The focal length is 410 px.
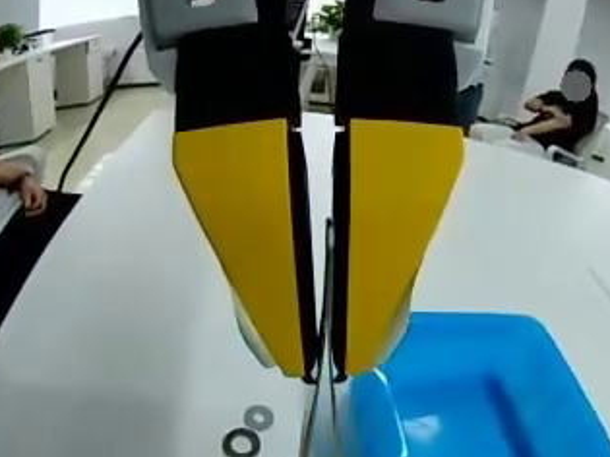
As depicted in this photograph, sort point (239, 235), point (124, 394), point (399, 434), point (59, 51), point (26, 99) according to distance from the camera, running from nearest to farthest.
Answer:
1. point (239, 235)
2. point (399, 434)
3. point (124, 394)
4. point (26, 99)
5. point (59, 51)

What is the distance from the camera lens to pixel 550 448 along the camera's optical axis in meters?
0.174

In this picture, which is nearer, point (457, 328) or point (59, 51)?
point (457, 328)

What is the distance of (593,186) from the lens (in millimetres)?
740

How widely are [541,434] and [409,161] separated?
0.679ft

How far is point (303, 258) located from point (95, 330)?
0.732 feet

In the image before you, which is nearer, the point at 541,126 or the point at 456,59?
the point at 456,59

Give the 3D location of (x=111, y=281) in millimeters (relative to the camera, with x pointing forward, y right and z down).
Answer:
(284, -146, 34)

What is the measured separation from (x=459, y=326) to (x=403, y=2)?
182mm

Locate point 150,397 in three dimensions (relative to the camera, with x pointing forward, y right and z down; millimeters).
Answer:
(201, -88, 90)

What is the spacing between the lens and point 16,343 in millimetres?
219

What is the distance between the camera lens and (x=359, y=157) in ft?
0.230

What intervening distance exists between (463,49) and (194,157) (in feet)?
0.187

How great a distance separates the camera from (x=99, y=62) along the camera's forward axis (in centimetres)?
374.7

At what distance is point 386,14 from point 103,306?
26.1 centimetres

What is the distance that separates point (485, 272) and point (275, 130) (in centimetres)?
33.6

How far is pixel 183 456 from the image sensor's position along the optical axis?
6.83 inches

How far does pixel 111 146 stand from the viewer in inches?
103.62

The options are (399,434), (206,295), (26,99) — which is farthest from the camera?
(26,99)

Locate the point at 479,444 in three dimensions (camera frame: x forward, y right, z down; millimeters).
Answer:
(192, 100, 118)

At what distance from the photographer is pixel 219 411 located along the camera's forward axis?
20.0 centimetres

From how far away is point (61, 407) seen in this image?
0.185 metres

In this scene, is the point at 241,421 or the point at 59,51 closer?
the point at 241,421
